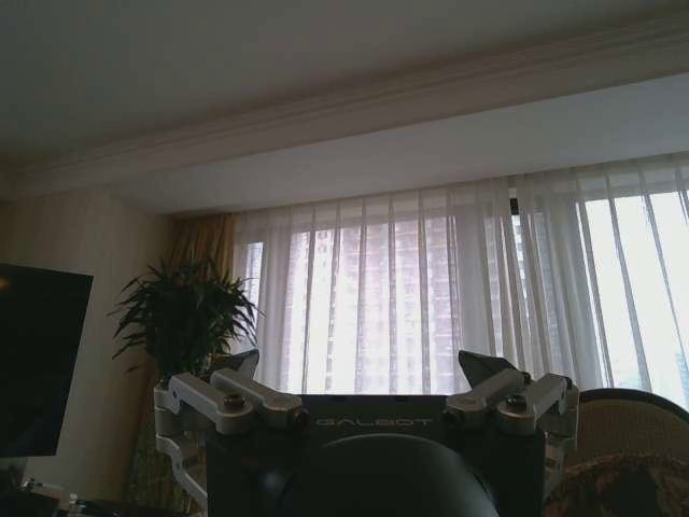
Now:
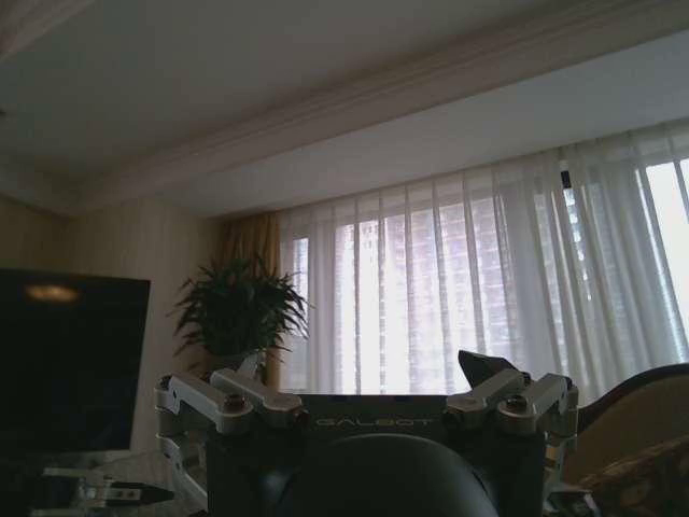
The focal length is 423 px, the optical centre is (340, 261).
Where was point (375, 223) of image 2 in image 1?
[331, 232]
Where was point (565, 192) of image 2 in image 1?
[513, 217]
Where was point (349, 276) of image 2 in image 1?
[302, 284]
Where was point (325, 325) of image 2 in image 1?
[274, 332]
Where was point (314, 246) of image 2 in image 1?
[269, 251]
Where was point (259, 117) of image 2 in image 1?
[222, 118]
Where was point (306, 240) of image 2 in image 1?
[260, 245]
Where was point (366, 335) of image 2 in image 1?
[315, 344]
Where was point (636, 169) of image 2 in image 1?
[577, 203]
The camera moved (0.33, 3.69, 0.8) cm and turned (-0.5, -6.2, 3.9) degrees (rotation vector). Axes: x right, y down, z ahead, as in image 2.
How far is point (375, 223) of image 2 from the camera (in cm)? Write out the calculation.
Match in image 1: (331, 232)
Lens distortion: small
Corrected for the turn = (331, 232) rotated by (0.5, 6.2, -3.9) degrees = (375, 227)
Shift in y = 227 - 223 = 4 px, too small to triangulate
Depth ~ 286.7 cm
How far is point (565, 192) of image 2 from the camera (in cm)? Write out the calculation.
Match in image 1: (513, 217)
Lens distortion: small
Corrected for the turn = (513, 217) rotated by (0.5, 6.2, -3.9) degrees = (566, 197)
Shift in y = 197 - 192 = 5 px, too small to triangulate
Depth ~ 239.5 cm
